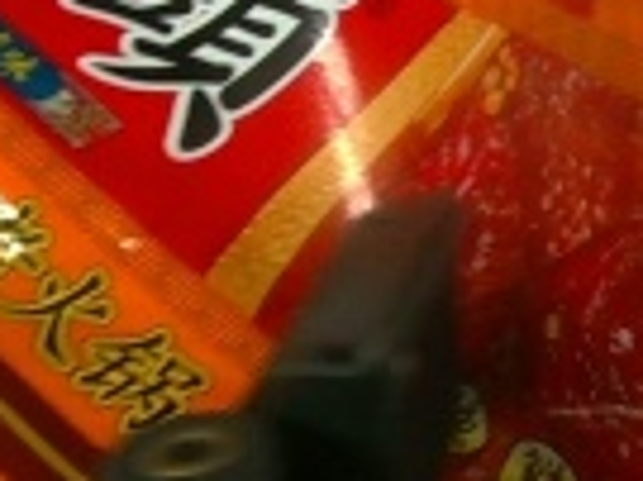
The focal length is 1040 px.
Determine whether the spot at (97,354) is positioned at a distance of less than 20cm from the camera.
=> Yes
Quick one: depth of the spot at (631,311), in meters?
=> Its depth is about 0.085m.
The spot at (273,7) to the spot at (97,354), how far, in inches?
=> Straight line: 1.9in.
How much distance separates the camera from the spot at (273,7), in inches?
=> 5.3in.
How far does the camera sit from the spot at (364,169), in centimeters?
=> 10.4cm, roughly.
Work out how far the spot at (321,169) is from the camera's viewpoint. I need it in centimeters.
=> The depth is 10.7cm.
